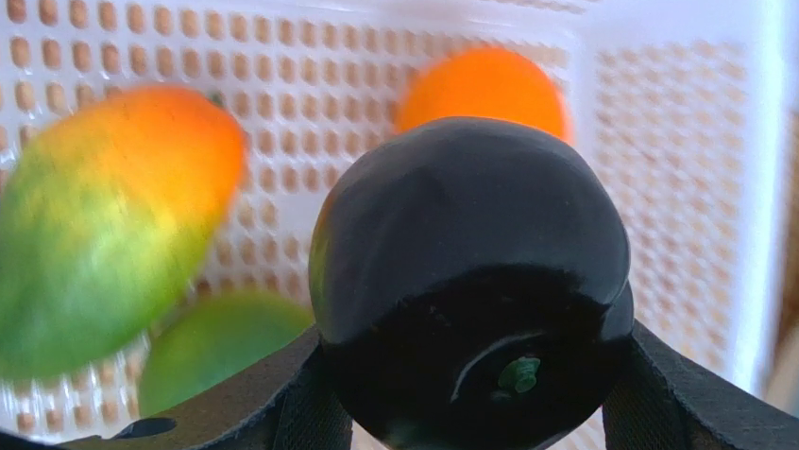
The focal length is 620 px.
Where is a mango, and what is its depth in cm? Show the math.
Position in the image: (93, 223)
Endpoints: (26, 385), (172, 86)
Apparent span = √((172 − 26)² + (385 − 86)²) = 333 px
True span ≈ 11.6 cm
Distance = focal length × true span / apparent span = 620 × 11.6 / 333 = 21.6 cm
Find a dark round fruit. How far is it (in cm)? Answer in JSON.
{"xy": [468, 286], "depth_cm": 9.6}
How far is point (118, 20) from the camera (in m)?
0.242
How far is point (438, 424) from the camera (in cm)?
10.4
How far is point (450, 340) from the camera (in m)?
0.097
